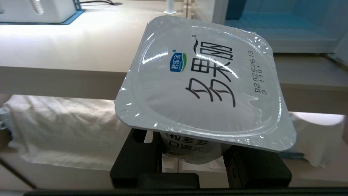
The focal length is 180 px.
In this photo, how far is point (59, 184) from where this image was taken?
989mm

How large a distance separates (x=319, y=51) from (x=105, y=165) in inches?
34.63

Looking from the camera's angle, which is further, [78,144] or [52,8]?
[78,144]

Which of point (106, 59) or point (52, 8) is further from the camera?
point (52, 8)

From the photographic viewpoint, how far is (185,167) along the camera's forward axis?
0.78 meters

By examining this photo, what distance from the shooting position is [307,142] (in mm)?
702

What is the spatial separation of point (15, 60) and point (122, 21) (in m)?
0.38

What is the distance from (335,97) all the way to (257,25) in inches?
11.13

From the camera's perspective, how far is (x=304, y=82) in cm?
42.1

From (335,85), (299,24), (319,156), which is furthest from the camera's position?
(319,156)

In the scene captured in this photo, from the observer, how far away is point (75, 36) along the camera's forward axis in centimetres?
57.8

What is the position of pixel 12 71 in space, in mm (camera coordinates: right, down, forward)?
(-417, -69, 451)

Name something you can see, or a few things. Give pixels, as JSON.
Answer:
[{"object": "cup", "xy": [201, 82]}]

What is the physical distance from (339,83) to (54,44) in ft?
2.55

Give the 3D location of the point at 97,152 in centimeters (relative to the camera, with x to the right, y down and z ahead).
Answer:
(-34.6, 23.9, 79.0)

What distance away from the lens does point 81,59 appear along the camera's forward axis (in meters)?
0.47

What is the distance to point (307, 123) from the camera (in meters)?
0.66

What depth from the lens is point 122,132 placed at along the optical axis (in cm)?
74.4
